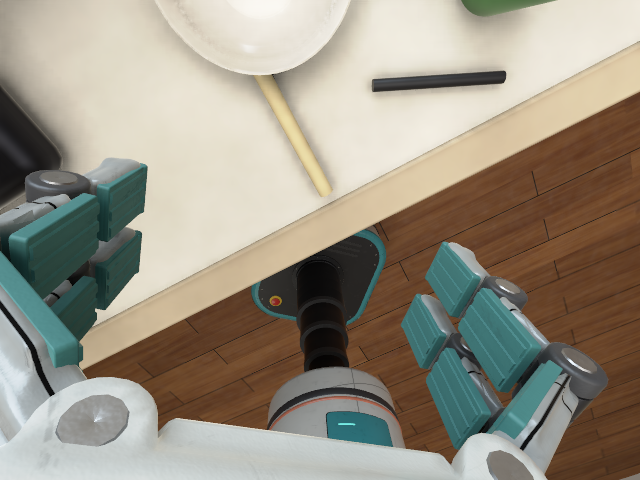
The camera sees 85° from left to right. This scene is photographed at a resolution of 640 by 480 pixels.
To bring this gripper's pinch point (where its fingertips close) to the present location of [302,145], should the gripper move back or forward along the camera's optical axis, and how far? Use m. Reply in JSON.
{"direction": "forward", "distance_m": 0.206}

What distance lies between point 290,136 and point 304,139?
15mm

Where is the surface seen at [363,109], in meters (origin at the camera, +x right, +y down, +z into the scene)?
(0.045, -0.134, 0.357)

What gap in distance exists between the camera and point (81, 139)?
1.160 ft

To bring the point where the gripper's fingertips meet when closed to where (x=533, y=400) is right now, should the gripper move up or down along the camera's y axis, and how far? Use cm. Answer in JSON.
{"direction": "down", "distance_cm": 2.8}

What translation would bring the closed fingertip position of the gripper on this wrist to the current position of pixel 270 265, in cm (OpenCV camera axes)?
(-4.9, 2.5, 28.0)

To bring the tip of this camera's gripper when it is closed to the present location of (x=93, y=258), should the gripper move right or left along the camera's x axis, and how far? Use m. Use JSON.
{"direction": "left", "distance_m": 0.063}

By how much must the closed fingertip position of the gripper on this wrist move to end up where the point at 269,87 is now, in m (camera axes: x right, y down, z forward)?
(-0.036, -0.150, 0.180)

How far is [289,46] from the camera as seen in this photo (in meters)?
0.310

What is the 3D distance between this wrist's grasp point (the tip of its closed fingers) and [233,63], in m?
0.221

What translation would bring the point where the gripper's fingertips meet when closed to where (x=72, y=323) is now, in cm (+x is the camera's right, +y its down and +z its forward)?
(-6.0, 1.8, -4.8)

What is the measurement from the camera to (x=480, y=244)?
1538 millimetres

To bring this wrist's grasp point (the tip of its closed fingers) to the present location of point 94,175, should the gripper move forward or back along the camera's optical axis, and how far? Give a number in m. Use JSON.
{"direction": "back", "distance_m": 0.043}

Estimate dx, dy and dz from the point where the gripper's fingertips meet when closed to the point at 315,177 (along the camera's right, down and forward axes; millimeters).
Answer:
(7, -73, 222)

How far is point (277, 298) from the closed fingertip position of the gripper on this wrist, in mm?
1235

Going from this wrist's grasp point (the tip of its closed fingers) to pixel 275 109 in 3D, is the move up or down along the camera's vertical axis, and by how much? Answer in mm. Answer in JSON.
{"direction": "up", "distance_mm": 133}

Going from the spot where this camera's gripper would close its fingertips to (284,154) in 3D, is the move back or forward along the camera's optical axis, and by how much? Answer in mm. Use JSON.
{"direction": "forward", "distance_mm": 224}

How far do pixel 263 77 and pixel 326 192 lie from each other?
0.128 m

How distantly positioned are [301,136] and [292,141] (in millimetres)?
10

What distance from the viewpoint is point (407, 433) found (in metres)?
2.119
